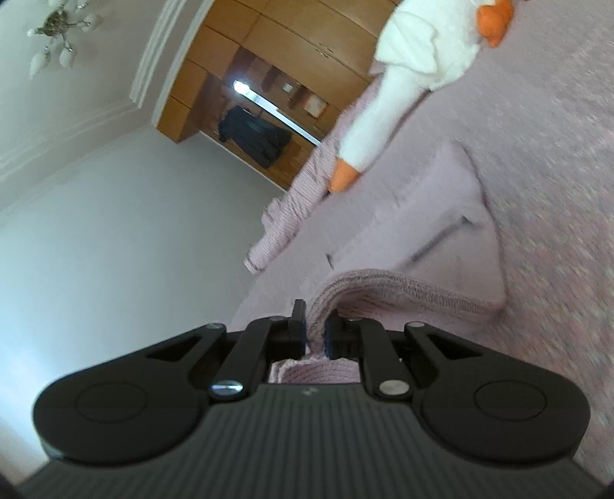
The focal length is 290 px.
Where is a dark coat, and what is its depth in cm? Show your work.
Position in the image: (253, 138)
Opposite edges: (242, 151), (263, 118)
Apparent size = √((263 − 242)² + (151 − 118)²) = 39 px
True size ≈ 47.1 cm
Distance from the camera = focal length × true size / apparent size = 290 × 47.1 / 39 = 350.2 cm
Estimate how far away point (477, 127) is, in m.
0.356
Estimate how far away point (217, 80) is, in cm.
299.1
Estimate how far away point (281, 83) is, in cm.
307.9
